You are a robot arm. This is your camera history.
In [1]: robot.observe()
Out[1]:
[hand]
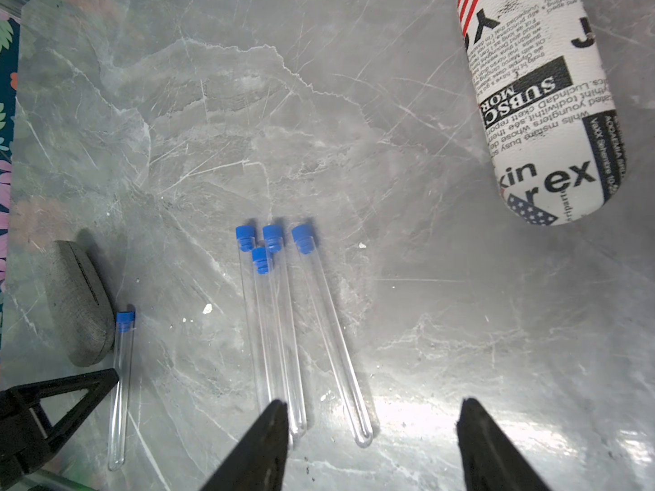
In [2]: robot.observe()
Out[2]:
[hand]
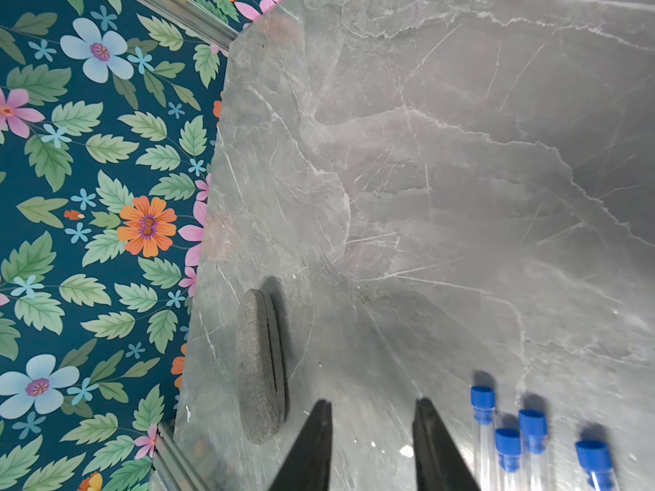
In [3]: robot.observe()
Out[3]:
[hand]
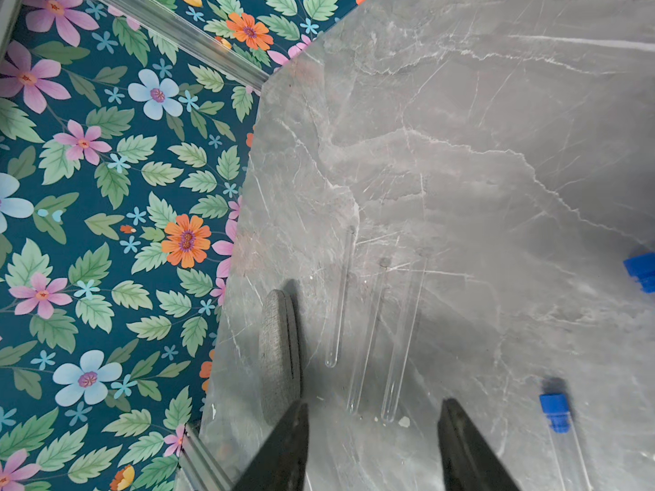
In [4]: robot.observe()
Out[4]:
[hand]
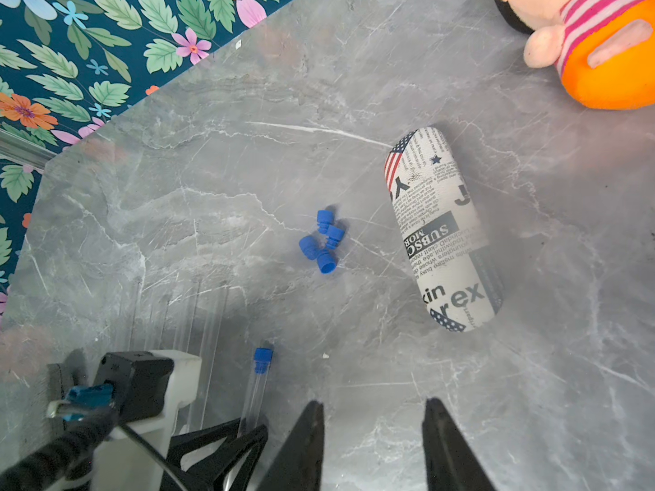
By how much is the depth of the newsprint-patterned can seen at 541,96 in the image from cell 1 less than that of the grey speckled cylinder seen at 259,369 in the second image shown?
185 mm.
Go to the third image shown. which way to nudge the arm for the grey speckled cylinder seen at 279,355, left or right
Left.
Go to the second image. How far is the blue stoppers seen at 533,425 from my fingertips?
147 mm.
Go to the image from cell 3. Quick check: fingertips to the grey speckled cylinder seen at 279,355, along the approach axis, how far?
222 mm.
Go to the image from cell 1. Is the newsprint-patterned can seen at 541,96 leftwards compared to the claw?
No.
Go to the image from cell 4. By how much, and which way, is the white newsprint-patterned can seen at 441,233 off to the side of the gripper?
Right 53 mm.
